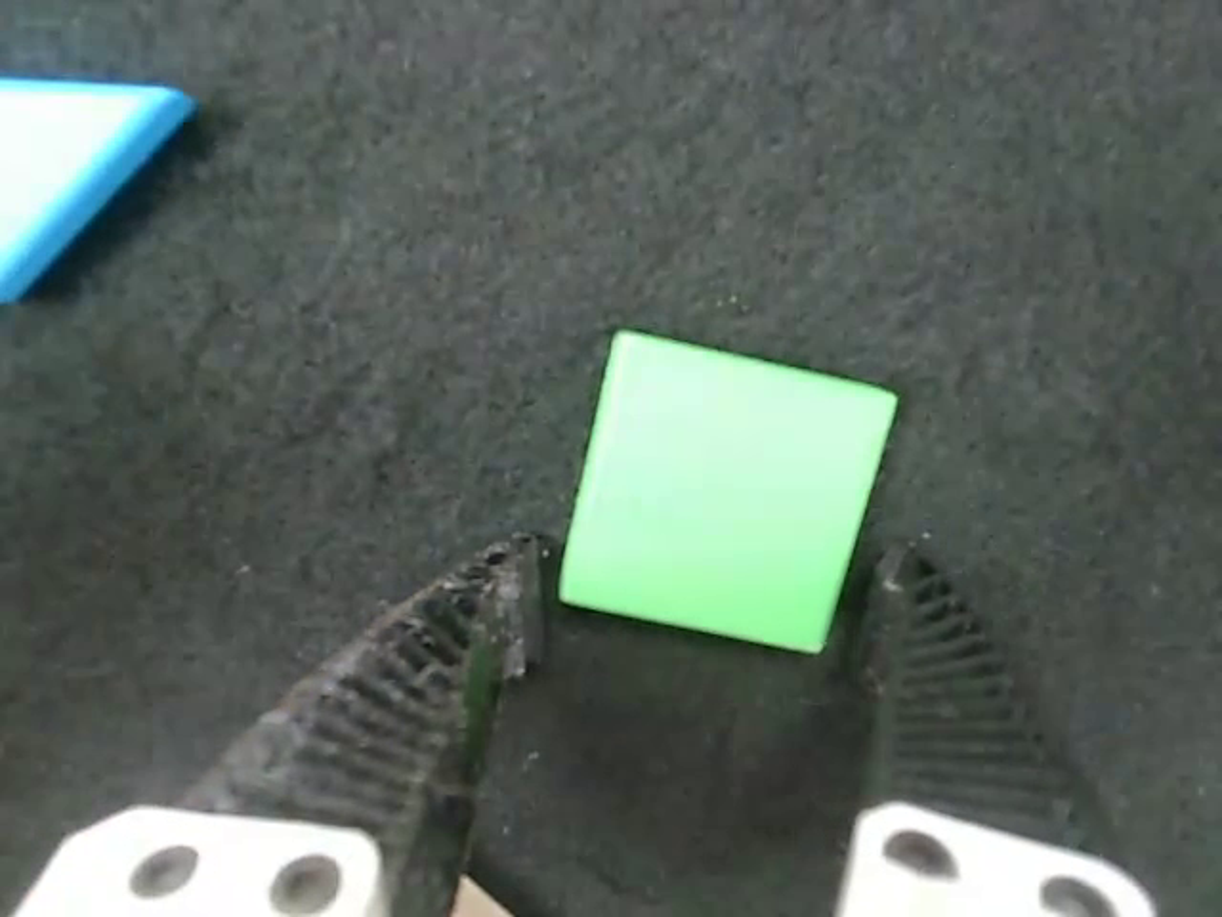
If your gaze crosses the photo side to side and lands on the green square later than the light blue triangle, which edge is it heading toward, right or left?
Right
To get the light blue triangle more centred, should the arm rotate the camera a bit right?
No
